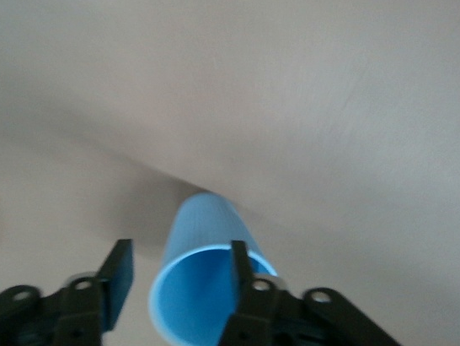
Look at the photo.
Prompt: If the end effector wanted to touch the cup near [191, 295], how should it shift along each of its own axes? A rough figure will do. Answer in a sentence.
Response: It's 4 mm right, 53 mm down and 71 mm forward.

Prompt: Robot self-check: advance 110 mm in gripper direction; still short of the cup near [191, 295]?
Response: no

